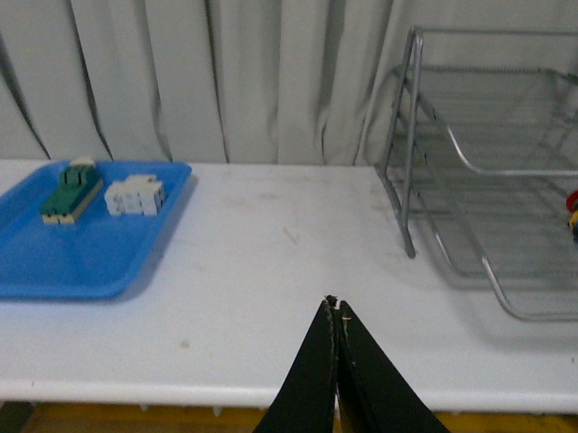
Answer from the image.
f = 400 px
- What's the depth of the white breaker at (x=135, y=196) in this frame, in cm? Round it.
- about 59 centimeters
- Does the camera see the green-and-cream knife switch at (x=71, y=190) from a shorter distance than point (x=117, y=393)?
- no
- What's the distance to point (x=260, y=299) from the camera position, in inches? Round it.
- about 18 inches
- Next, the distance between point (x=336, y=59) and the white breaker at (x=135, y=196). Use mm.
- about 375 millimeters
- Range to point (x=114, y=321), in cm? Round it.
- about 43 centimeters
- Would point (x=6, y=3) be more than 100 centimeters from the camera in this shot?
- no
